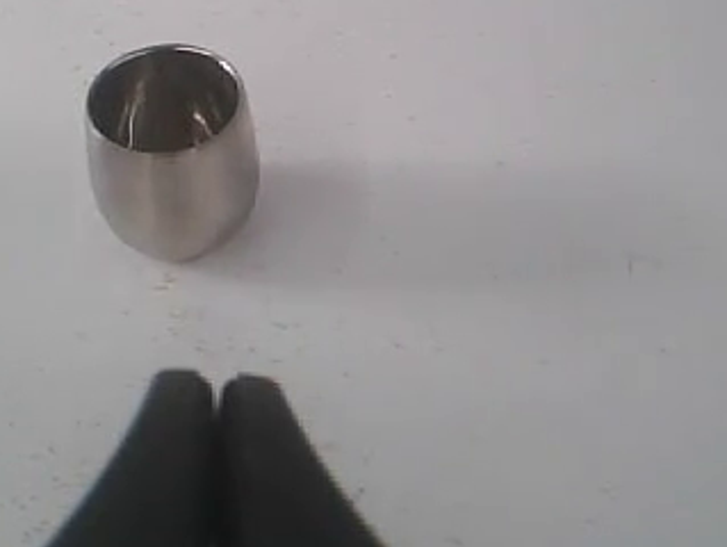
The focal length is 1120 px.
What's the distance to point 511,395 from the camera position?
460 mm.
How far back from the lens is point 523,411?
456 mm.
Is it more than 1000 mm from the camera to point 625,3?
No.
Point 429,258 and point 475,541: which of them is farther from the lens?
Point 429,258.
Point 436,286 — depth?
492 mm.
Let me know the depth of point 536,62.
582 mm.
